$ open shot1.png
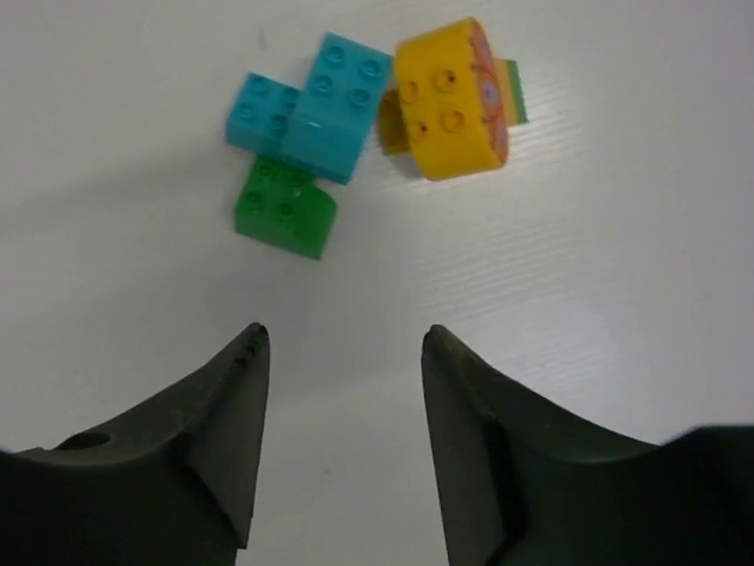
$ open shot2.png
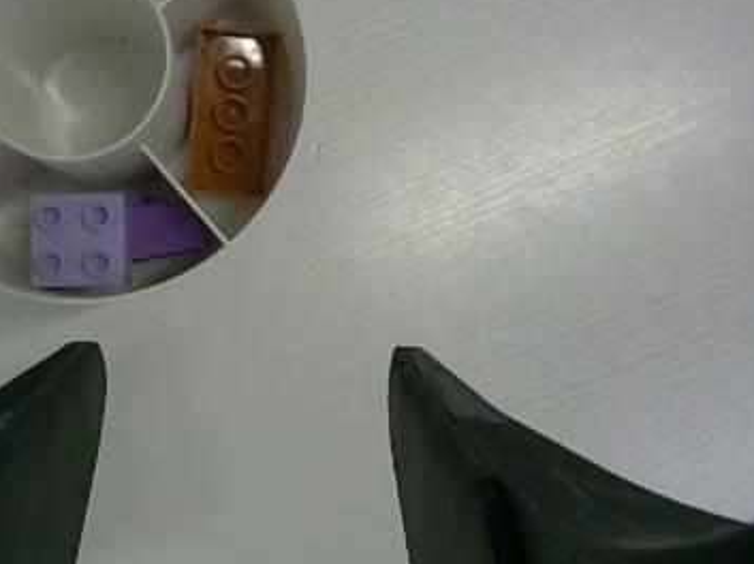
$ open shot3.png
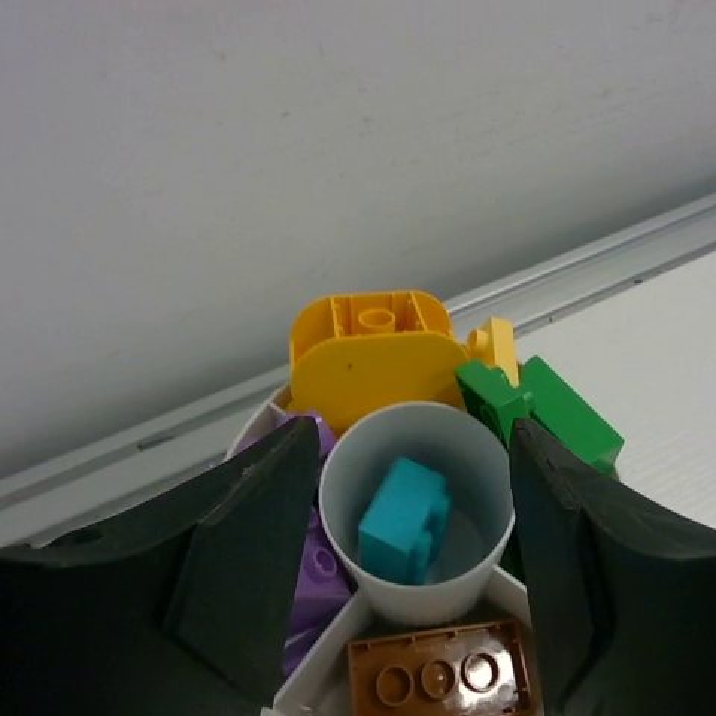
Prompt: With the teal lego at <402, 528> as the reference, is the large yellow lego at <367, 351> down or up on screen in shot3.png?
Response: up

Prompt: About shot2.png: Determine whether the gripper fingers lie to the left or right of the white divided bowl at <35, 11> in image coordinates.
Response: right

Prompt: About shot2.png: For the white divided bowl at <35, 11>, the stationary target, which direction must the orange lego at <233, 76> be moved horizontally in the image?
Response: left

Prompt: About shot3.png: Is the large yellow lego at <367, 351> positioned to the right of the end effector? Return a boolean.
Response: false

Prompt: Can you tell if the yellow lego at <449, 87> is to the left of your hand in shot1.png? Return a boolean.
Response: false

